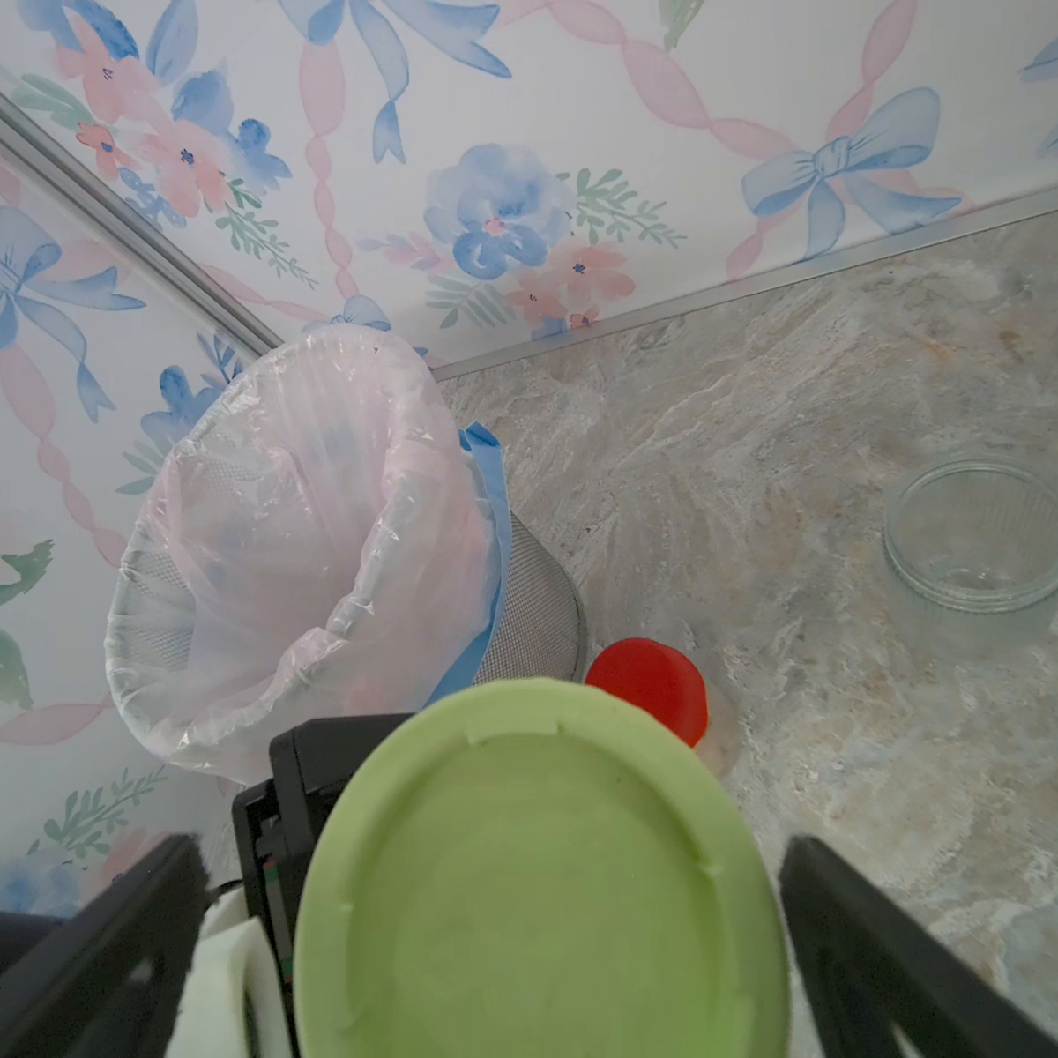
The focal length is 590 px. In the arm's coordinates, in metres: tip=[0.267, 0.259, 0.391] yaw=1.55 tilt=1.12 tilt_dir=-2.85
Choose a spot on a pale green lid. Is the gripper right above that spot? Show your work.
Pale green lid: at (541, 878)
Where the gripper would land: (514, 869)
Error right in the image ≈ 0.003 m
Error up in the image ≈ -0.001 m
Image right, in the arm's axes = (cos(yaw), sin(yaw)) = (cos(1.55), sin(1.55)) = (0.021, 1.000)
Image up, in the arm's axes = (-sin(yaw), cos(yaw)) = (-1.000, 0.021)
Move = error right × image right + error up × image up = 0.003 × (0.021, 1.000) + (-0.001) × (-1.000, 0.021) = (0.001, 0.003) m
Target = tip + move = (0.267, 0.259) + (0.001, 0.003) = (0.268, 0.262) m
Distance to move = √(0.001² + 0.003²) = 0.003 m
Lined up (within 0.02 m)? 0.003 < 0.02, so yes
